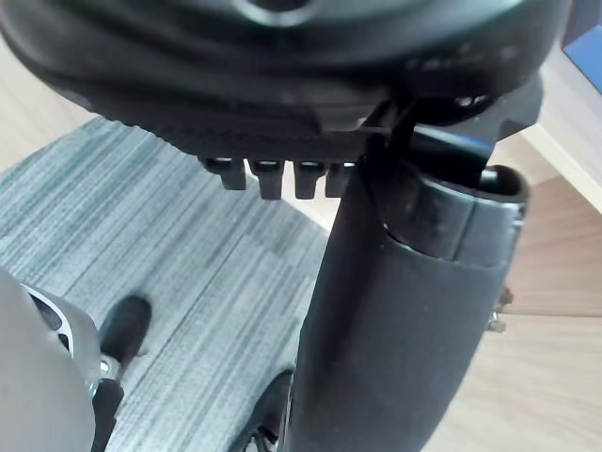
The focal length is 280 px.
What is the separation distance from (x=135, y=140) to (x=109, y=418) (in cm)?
52.1

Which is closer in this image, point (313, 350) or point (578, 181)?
point (313, 350)

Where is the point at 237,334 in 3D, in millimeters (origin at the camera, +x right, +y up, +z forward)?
(-150, -188, 567)

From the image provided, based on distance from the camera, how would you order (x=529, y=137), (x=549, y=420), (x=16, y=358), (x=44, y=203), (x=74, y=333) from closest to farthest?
1. (x=16, y=358)
2. (x=74, y=333)
3. (x=529, y=137)
4. (x=549, y=420)
5. (x=44, y=203)

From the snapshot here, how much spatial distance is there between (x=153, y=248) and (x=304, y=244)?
0.31 metres

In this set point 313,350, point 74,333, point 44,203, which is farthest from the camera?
point 44,203

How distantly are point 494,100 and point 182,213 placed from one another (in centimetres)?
60.2

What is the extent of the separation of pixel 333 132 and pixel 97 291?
59.6 cm

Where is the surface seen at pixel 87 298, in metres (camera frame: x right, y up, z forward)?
(-0.394, -0.100, 0.496)

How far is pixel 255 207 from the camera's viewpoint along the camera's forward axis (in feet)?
2.07

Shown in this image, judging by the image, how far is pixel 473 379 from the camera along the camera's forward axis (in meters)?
0.57

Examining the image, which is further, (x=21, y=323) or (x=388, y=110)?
(x=21, y=323)

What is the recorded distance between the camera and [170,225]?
1.849 ft

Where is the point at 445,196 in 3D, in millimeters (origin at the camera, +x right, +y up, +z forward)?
(19, 6, 40)

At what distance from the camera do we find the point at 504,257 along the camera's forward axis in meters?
0.04

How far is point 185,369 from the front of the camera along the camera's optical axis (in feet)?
1.73

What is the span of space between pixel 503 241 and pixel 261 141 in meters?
0.06

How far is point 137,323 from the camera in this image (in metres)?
0.49

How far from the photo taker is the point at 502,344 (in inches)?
21.56

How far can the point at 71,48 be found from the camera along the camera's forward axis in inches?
1.45

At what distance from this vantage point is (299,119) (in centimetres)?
5.1

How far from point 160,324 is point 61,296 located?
0.17 m
